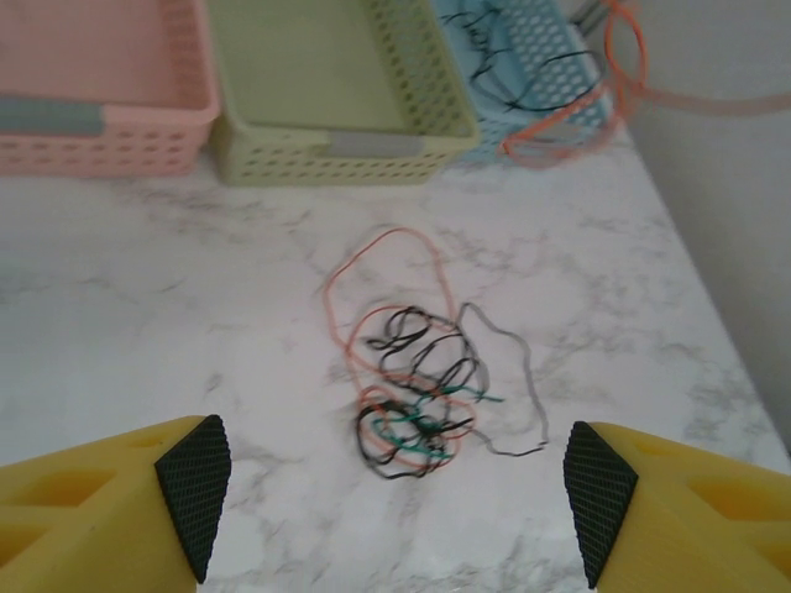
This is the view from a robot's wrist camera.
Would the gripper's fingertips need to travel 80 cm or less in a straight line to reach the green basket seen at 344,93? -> yes
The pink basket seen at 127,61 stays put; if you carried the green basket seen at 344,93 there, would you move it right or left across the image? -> left
